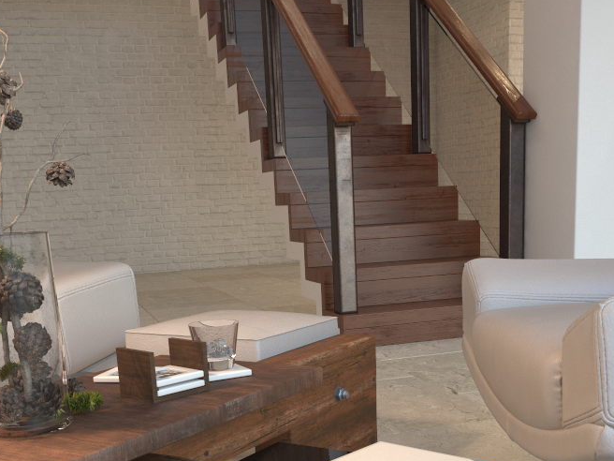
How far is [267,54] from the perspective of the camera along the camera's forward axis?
476cm

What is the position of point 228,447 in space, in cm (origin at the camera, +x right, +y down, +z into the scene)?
(-15, 41, 150)

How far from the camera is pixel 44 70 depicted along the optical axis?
862 centimetres

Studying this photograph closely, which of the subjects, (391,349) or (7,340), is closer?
(7,340)

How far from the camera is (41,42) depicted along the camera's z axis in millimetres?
8614

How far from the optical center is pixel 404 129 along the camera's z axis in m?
5.20

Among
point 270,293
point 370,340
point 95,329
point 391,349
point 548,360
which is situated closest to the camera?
point 548,360

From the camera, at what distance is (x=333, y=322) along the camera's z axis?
6.68ft

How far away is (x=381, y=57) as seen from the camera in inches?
221

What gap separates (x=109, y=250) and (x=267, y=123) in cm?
416

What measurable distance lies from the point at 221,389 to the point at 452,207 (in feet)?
11.7

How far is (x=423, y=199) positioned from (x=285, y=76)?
1001mm

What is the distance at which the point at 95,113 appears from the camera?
8773 millimetres

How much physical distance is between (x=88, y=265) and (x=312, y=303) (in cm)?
308

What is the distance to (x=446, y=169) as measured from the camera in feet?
15.7

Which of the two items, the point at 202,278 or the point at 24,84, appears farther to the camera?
the point at 24,84

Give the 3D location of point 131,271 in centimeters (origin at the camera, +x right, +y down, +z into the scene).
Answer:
(-56, 13, 263)

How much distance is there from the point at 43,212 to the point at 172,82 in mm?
1901

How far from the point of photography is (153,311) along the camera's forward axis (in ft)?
18.2

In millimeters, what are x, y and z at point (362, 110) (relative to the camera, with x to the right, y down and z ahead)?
(351, -735, 5384)

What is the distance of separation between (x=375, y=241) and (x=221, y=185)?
5.03 metres

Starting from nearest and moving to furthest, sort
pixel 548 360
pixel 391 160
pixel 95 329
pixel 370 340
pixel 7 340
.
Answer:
pixel 7 340 → pixel 548 360 → pixel 370 340 → pixel 95 329 → pixel 391 160

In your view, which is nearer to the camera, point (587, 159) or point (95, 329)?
point (95, 329)
